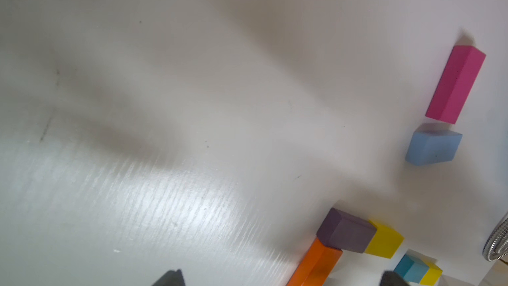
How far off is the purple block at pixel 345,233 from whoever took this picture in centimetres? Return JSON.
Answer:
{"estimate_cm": 20}
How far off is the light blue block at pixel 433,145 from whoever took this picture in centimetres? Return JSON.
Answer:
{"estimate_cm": 21}
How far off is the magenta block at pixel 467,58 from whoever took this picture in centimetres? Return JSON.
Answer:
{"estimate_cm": 19}
